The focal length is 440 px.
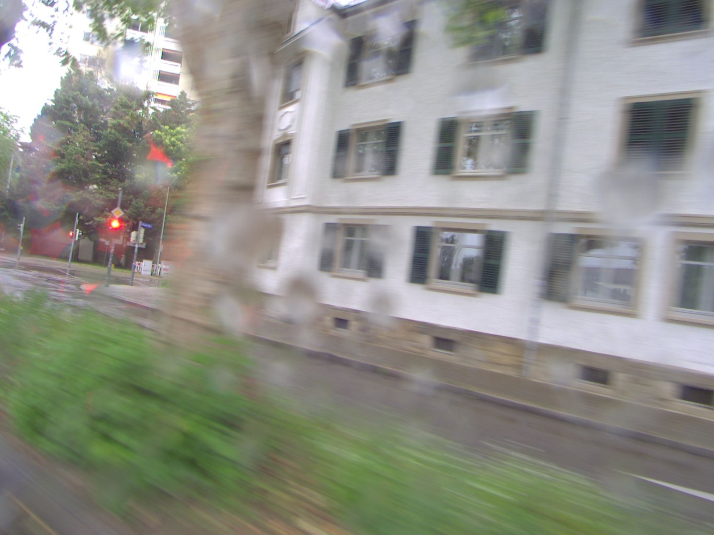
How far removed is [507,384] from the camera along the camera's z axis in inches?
367

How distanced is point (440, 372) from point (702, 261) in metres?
6.08

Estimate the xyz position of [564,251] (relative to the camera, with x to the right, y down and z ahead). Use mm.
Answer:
(4777, -345, 10291)

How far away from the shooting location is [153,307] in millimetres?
14394

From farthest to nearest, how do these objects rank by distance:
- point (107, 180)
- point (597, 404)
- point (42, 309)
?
point (107, 180)
point (597, 404)
point (42, 309)

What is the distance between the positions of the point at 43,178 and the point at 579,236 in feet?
154

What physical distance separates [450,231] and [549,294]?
300cm

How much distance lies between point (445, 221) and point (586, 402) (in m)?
5.39

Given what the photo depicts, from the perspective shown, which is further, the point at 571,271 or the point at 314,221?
the point at 314,221

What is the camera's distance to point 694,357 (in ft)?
29.6

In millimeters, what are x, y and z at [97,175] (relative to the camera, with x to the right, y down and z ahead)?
(-24139, -8267, 40666)

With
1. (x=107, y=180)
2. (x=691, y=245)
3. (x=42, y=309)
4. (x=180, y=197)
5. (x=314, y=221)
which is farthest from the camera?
(x=180, y=197)

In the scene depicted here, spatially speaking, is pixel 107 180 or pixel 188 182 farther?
pixel 188 182

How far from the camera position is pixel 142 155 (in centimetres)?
4309

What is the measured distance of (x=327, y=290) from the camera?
14037mm

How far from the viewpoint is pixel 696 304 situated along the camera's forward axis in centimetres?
960

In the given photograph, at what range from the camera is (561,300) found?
10.2 metres

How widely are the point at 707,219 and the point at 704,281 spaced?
4.39 ft

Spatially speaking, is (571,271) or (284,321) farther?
(284,321)

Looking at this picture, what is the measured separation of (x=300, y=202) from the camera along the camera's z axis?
15086 millimetres

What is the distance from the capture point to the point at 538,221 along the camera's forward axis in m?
10.7

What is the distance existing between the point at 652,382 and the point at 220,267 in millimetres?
9625

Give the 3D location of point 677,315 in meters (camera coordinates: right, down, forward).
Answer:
(6.68, 0.97, 9.33)
